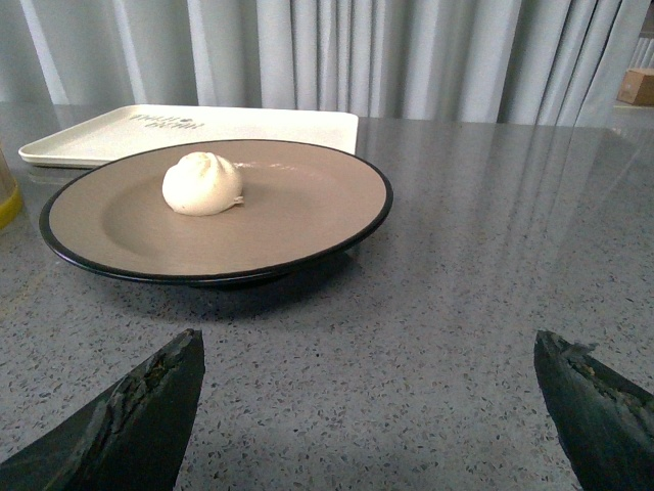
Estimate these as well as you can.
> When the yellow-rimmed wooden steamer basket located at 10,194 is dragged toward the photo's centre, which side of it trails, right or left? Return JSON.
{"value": "left"}
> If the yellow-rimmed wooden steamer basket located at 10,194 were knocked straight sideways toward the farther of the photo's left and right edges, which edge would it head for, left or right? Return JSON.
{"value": "right"}
